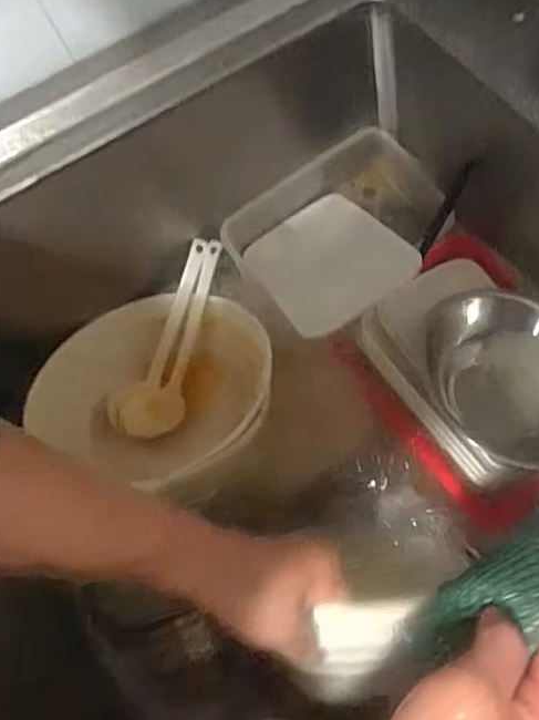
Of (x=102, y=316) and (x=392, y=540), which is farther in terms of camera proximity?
(x=102, y=316)

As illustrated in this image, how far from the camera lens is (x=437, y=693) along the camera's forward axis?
0.244 m

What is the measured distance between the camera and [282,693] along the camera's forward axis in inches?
20.67

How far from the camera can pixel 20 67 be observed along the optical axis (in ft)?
1.785

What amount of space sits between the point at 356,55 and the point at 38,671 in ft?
2.000

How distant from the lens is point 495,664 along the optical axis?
0.818 feet

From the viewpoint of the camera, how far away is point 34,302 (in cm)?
63.1

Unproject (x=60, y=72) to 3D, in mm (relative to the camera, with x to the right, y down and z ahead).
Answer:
(-161, -230, 547)

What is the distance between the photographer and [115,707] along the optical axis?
0.506 meters

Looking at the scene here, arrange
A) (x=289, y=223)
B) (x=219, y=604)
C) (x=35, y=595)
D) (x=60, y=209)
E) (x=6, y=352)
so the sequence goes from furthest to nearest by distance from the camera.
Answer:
(x=289, y=223) → (x=6, y=352) → (x=60, y=209) → (x=35, y=595) → (x=219, y=604)

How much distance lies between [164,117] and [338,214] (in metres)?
0.225

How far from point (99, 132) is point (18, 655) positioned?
395 millimetres

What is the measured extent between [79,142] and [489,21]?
357 mm

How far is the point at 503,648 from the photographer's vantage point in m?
0.253

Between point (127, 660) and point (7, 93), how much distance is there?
0.455 meters

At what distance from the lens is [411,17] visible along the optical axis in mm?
543

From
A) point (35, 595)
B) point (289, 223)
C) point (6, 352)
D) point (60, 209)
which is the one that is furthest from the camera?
point (289, 223)

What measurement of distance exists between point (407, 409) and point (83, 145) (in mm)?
352

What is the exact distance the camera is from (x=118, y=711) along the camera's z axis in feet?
1.658

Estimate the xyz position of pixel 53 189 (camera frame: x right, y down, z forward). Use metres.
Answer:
(-0.166, -0.136, 0.548)

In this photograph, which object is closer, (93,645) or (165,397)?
(93,645)

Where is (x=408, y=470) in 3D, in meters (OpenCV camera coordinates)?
(0.135, 0.105, 0.597)

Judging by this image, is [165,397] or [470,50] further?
[165,397]
